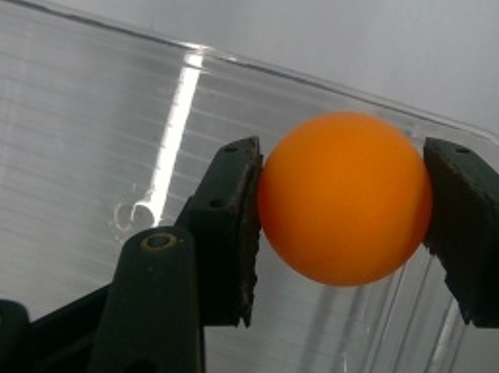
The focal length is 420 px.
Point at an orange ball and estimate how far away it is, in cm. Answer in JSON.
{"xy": [343, 192], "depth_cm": 7.5}
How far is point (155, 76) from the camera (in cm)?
19.7
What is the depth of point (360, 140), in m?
0.08
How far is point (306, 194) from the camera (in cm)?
7.7
